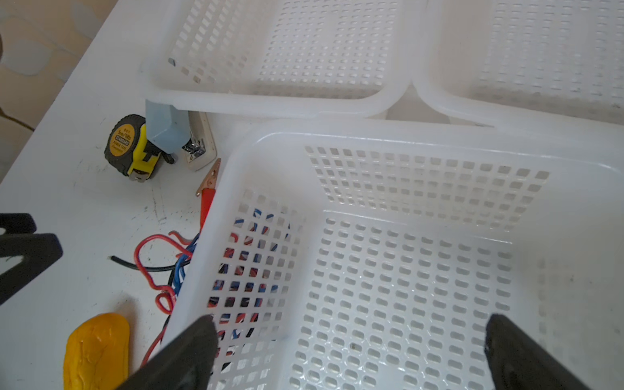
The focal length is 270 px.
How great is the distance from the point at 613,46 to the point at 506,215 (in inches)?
8.12

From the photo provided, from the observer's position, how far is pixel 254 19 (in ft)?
1.206

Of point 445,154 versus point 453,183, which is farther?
point 453,183

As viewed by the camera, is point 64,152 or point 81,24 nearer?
point 64,152

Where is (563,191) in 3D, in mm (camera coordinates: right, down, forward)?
(153, -2, 146)

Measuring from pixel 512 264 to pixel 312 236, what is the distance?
0.586 ft

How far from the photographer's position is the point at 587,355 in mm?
156

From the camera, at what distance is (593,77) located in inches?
8.39

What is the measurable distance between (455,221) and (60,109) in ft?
2.086

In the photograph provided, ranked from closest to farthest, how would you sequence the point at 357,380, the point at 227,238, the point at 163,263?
the point at 227,238 < the point at 357,380 < the point at 163,263

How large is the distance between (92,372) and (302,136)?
289 millimetres

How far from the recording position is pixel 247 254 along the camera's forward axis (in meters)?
0.225

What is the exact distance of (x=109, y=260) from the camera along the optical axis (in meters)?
0.379

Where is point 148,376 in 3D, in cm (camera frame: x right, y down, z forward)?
(-3.8, 4.1, 7.5)

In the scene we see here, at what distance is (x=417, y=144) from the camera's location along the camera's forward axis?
0.162 metres

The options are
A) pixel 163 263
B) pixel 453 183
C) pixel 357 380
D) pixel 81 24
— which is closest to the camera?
pixel 453 183

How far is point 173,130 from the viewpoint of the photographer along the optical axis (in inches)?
12.42

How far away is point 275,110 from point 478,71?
212mm

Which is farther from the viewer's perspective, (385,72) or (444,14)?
(385,72)

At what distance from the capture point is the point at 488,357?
91mm

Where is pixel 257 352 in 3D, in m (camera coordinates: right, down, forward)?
(-0.042, 0.119, 0.238)

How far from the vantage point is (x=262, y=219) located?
0.223 m

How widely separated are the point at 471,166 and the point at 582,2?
25.6 cm
